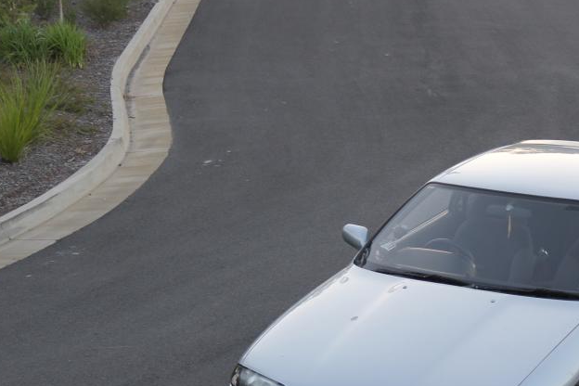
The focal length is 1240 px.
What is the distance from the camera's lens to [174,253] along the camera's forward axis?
34.3 ft

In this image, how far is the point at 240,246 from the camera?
10565mm

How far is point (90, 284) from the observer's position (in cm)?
980

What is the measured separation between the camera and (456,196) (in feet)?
25.1

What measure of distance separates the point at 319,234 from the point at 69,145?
14.0ft

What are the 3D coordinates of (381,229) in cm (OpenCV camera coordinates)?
(57, 23, 768)

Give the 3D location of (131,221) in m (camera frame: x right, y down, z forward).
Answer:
(-1.46, 0.26, 11.50)

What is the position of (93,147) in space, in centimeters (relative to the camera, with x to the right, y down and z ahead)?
(-219, -51, 1392)

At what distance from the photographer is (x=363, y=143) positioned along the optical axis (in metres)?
13.8

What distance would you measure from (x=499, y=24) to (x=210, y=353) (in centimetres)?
1311

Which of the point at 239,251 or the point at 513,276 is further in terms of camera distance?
the point at 239,251

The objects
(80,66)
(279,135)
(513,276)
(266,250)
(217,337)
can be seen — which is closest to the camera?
(513,276)

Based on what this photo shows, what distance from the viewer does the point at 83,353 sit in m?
8.34

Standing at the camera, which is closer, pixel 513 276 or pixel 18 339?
pixel 513 276

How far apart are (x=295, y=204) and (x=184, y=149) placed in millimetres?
2705

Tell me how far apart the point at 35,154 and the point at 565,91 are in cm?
672

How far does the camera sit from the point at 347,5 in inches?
871

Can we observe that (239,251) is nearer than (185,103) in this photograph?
Yes

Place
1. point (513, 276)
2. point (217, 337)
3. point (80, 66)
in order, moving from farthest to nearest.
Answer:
point (80, 66) → point (217, 337) → point (513, 276)

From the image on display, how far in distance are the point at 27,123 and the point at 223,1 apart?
33.3 feet

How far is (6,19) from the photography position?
17.4 metres

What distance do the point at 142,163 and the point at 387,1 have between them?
9.86 meters

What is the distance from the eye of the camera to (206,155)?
1373 centimetres
